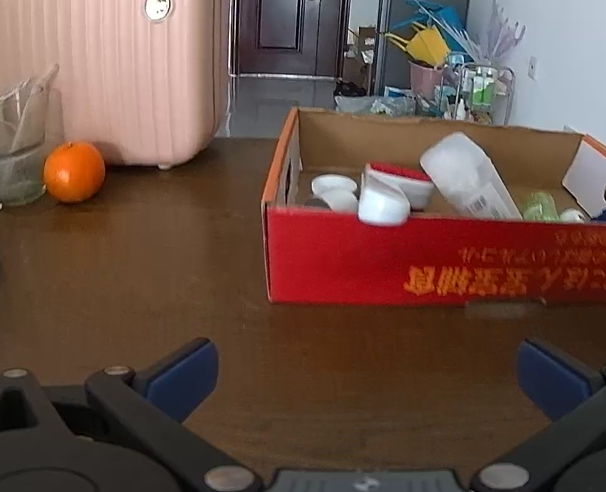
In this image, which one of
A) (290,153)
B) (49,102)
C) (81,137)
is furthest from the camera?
(81,137)

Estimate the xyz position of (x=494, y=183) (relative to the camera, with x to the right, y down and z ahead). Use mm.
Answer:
(135, -45, 313)

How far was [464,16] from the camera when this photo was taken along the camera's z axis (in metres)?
2.583

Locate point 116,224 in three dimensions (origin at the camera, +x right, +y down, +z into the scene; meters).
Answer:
(-0.164, -0.017, 0.390)

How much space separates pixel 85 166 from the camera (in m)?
0.407

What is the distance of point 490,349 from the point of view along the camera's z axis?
10.35 inches

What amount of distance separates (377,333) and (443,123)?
0.879ft

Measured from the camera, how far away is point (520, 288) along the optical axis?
287mm

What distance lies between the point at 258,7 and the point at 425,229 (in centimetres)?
459.1

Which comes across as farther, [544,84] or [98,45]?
[544,84]

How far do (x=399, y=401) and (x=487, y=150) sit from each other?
32.8cm

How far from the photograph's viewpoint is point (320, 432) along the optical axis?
0.216 metres

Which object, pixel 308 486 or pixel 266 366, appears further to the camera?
pixel 266 366

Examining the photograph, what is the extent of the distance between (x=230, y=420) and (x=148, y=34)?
1.165 ft

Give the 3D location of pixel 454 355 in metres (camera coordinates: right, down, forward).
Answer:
(0.088, 0.065, 0.261)

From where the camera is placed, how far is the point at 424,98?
8.059 feet

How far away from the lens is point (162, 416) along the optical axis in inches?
3.13

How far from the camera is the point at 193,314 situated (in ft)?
0.959

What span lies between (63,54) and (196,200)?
0.700ft

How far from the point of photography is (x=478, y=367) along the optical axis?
0.252 meters

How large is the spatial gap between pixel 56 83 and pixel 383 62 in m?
2.703

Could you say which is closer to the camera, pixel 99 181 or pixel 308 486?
pixel 308 486

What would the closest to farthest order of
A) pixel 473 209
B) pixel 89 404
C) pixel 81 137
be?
pixel 89 404, pixel 473 209, pixel 81 137
